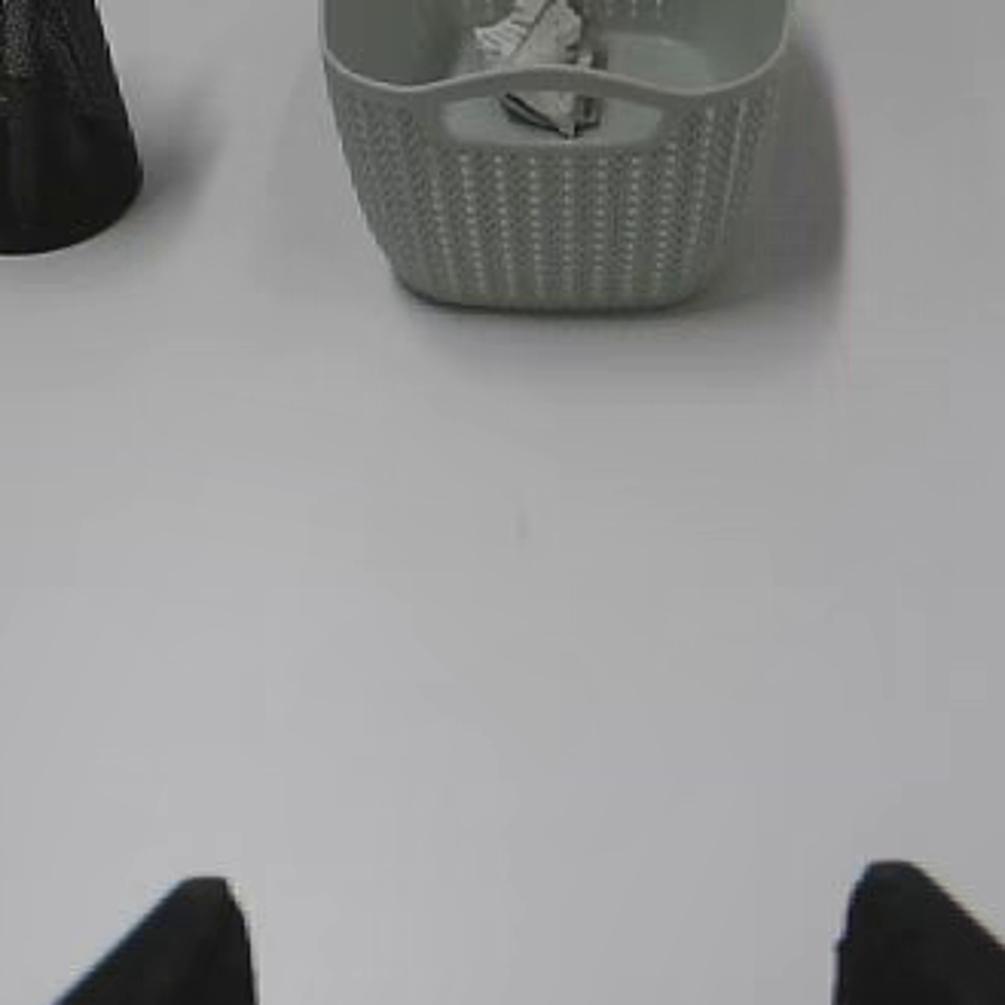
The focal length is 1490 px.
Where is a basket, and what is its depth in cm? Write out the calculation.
Position in the image: (502, 215)
Edges: (346, 155), (765, 155)
Apparent size = 765 − 346 = 419 px
True size ≈ 13.1 cm
Depth = focal length × true size ÷ apparent size = 1490 × 13.1 ÷ 419 = 46.6 cm
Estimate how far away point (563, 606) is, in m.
0.434
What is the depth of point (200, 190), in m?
0.557
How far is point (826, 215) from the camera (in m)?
0.539
